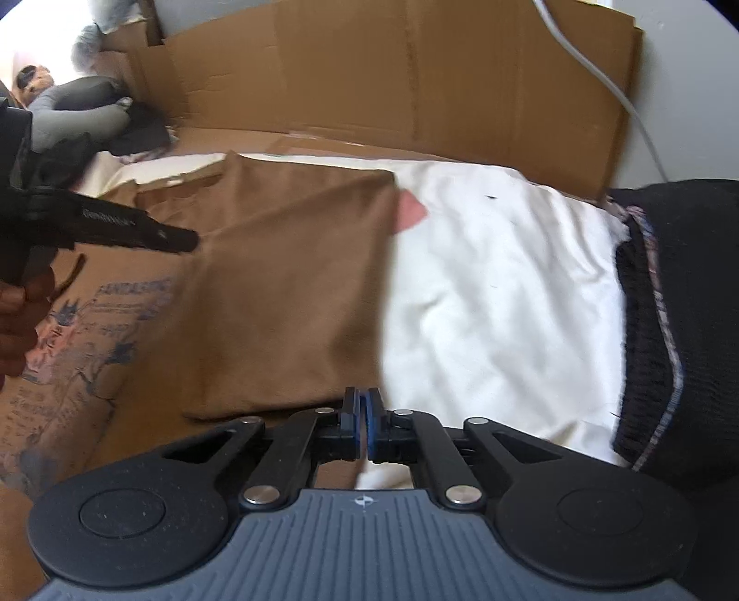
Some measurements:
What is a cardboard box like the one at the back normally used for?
Storing or shipping things
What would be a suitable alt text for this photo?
A black gripper points toward brown and white fabric laid out in front of a piece of cardboard.
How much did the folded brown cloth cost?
The photo doesn't show what the brown cloth cost, so I can't tell.
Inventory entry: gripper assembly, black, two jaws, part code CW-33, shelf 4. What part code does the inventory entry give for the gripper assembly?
CW-33
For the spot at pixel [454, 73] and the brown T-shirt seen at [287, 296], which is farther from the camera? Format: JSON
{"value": "spot at pixel [454, 73]"}
